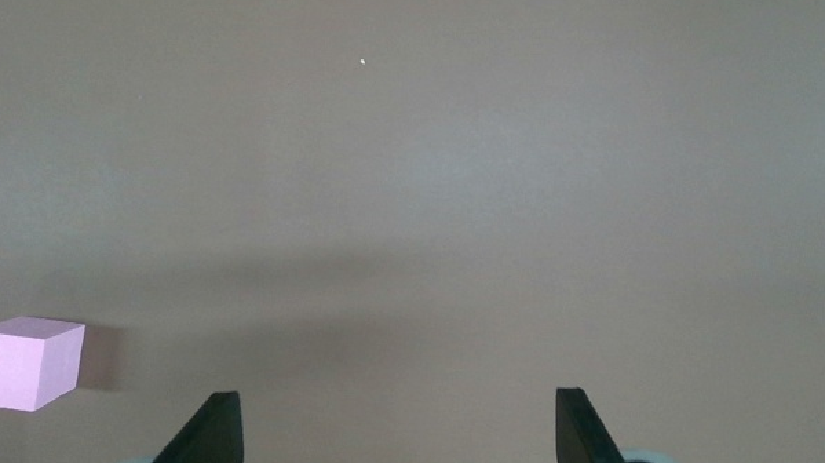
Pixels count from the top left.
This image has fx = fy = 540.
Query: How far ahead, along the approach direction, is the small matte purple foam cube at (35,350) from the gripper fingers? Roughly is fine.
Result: 11 in
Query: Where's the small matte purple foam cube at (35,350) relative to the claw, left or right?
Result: Left
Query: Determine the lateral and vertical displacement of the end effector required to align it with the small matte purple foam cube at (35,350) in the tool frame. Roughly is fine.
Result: 13 in left, 4 in down
